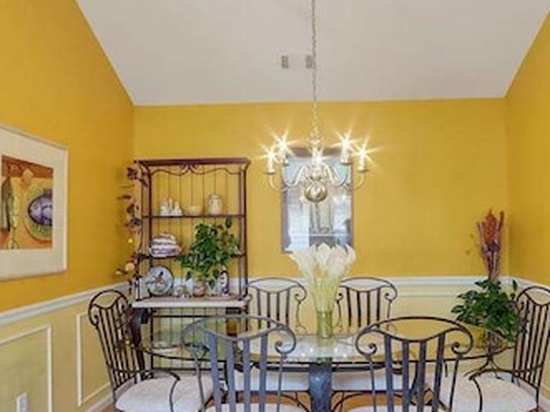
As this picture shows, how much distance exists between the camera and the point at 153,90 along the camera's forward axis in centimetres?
430

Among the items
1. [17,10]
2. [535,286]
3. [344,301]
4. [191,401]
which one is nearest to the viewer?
[191,401]

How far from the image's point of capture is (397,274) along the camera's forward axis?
4113 millimetres

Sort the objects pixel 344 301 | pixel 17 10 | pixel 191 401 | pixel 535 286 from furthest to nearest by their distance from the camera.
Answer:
1. pixel 344 301
2. pixel 535 286
3. pixel 17 10
4. pixel 191 401

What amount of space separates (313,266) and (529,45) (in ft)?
8.69

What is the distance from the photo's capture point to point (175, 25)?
144 inches

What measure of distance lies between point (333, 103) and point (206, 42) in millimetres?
1229

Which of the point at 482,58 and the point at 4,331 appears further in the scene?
the point at 482,58

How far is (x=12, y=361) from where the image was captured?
262 cm

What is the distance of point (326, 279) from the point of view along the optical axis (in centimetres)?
238

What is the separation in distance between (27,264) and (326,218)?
2.37 m

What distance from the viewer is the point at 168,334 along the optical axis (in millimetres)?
2615

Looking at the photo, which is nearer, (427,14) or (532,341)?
(532,341)

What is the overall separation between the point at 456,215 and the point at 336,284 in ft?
7.11

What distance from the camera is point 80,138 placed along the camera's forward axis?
3452mm

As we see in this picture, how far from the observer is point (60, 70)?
3.22 m

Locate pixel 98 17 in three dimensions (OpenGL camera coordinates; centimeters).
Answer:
(-129, 140, -362)

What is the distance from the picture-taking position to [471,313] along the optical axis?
3614 mm

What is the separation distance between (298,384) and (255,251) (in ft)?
5.75

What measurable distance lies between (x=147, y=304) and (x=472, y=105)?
3358 mm

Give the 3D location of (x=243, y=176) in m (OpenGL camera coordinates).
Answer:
(-0.27, 0.26, -4.27)

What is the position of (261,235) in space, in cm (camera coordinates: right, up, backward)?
(-11, -28, -427)

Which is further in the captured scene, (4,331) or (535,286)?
(535,286)
